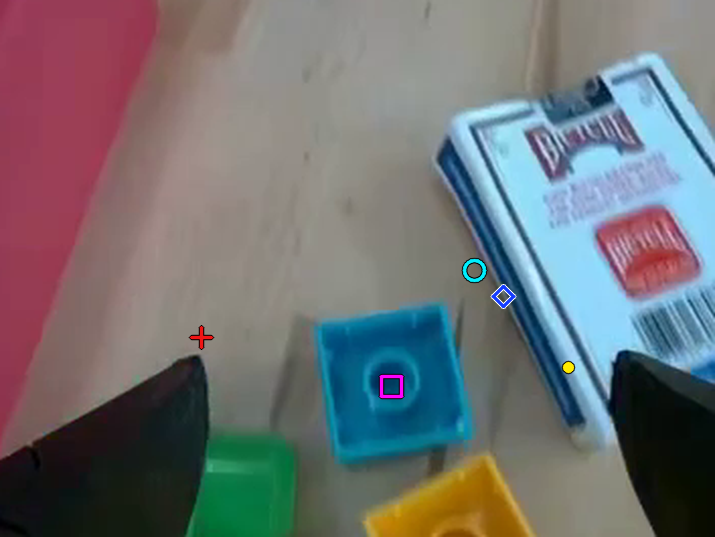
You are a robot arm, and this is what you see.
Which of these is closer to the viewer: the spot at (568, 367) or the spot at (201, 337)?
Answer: spot at (568, 367)
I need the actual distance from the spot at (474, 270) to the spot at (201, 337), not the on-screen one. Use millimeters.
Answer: 77
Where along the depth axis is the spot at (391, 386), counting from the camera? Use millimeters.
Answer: 152
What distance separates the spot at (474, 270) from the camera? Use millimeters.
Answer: 184
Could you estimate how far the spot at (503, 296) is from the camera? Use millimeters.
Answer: 178
